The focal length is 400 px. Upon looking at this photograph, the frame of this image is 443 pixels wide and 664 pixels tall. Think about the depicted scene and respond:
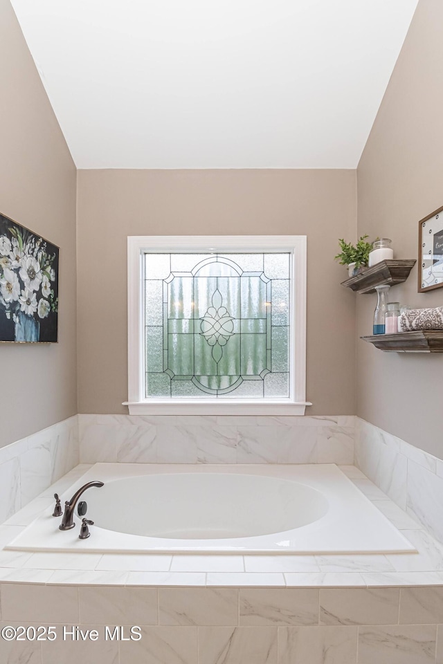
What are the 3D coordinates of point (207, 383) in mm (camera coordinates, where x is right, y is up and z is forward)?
(-94, -343, 2660)

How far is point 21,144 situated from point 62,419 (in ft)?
4.95

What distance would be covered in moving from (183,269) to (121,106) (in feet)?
3.25

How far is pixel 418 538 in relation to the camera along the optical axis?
65.1 inches

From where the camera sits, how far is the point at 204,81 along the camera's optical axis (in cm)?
211

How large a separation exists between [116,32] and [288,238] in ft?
4.61

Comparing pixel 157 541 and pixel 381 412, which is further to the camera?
pixel 381 412

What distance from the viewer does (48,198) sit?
7.16ft

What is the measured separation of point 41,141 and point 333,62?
5.11 feet

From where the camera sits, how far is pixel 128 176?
256 centimetres

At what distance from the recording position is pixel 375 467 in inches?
89.1

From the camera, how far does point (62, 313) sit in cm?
240

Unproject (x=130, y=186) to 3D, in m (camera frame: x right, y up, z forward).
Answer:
(-0.58, 0.94, 2.57)

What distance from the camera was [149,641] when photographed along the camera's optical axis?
139 cm

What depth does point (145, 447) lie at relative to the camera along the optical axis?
260 cm

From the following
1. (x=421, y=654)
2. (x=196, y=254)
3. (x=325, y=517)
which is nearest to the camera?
(x=421, y=654)

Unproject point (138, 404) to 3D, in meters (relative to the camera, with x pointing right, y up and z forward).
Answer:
(-0.53, -0.47, 2.57)

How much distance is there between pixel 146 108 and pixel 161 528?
2.42 metres

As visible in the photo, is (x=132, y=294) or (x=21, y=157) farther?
(x=132, y=294)

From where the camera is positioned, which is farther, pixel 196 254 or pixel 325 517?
pixel 196 254

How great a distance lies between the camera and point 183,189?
8.41ft

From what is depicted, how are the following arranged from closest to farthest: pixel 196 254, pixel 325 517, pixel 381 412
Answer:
pixel 325 517
pixel 381 412
pixel 196 254

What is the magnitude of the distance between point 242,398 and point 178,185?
145 cm
